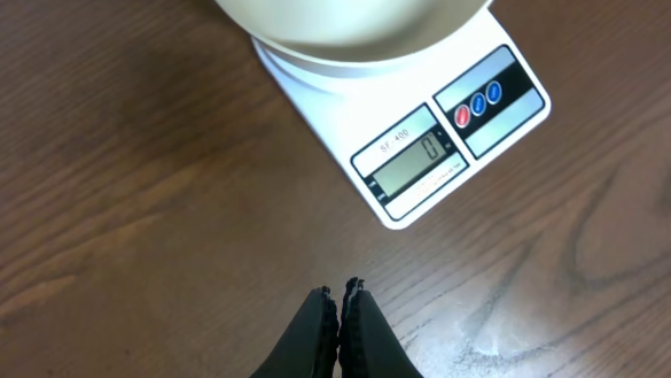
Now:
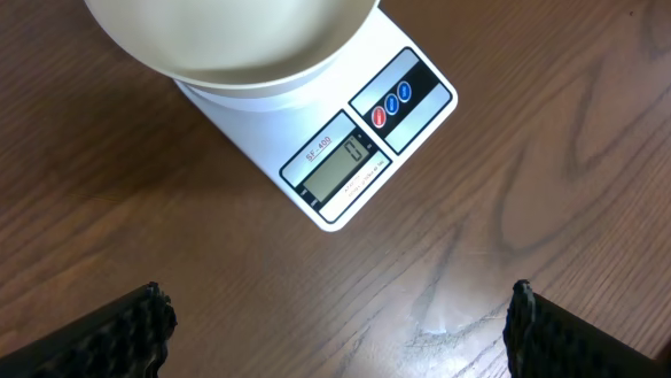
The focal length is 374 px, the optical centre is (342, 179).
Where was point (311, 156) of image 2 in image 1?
[385, 148]
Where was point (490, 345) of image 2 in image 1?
[544, 377]
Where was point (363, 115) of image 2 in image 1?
[446, 112]
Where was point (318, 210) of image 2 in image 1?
[384, 205]
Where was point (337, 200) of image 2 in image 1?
[406, 197]
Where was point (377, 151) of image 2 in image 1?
[456, 152]
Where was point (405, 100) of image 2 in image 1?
[493, 102]
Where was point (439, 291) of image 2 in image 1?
[497, 310]
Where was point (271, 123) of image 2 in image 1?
[347, 106]
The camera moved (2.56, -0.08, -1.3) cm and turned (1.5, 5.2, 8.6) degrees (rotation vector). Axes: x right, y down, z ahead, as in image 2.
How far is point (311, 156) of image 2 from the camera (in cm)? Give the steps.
In image 1: (385, 148)
Lens distortion: small
Corrected for the turn = (385, 148) rotated by (-1.5, -5.2, -8.6) degrees = (347, 154)
Disparity in x = 347 - 311 = 36 px
Pixels from centre = 347 - 342 = 5 px
Depth = (focal length · move right - pixels from centre · move ahead) / disparity = (374 · 2.56 - 5 · (-1.3)) / 36 = (957.44 - (-6.5)) / 36 = 963.94 / 36 = 26.8 cm
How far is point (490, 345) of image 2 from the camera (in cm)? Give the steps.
In image 1: (544, 377)
Lens distortion: small
Corrected for the turn = (544, 377) rotated by (-1.5, -5.2, -8.6) degrees = (531, 351)
Disparity in x = 531 - 490 = 41 px
Pixels from centre = 531 - 342 = 189 px
Depth = (focal length · move right - pixels from centre · move ahead) / disparity = (374 · 2.56 - 189 · (-1.3)) / 41 = (957.44 - (-245.7)) / 41 = 1203.14 / 41 = 29.3 cm
